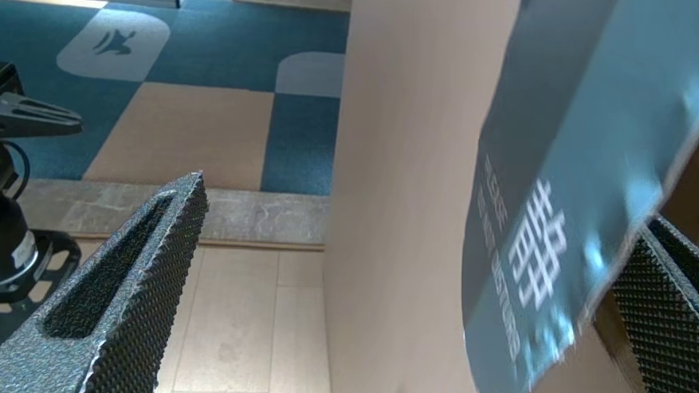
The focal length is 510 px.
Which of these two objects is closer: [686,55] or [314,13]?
[686,55]

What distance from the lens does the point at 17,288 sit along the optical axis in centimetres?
57.3

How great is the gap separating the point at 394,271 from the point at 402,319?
56 mm

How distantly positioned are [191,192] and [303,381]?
3.539 ft

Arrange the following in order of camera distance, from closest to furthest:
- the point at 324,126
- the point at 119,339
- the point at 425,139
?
the point at 119,339
the point at 425,139
the point at 324,126

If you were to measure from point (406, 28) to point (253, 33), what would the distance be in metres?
2.373

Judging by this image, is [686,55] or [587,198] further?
[587,198]

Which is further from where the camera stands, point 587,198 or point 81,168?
point 81,168

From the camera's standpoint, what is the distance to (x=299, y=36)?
272.7cm

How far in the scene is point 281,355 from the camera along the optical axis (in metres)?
1.160

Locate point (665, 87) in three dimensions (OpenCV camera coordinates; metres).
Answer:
(0.050, -0.017, 0.081)

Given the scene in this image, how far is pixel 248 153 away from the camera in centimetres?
181.1

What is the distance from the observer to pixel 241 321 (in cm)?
123.1

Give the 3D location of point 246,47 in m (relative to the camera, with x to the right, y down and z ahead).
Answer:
(-0.502, -0.726, 2.563)

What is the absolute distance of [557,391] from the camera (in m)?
0.222

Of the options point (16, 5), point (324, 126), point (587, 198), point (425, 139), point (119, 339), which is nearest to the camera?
point (119, 339)

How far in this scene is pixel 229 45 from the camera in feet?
8.420

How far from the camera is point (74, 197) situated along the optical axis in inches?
61.05

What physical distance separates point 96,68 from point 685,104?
2540 mm

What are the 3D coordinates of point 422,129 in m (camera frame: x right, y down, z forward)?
(0.064, -0.058, 0.451)

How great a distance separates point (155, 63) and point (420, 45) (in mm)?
2153

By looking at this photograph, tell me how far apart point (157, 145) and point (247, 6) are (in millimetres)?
1537

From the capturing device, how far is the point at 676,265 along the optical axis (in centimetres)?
9.2
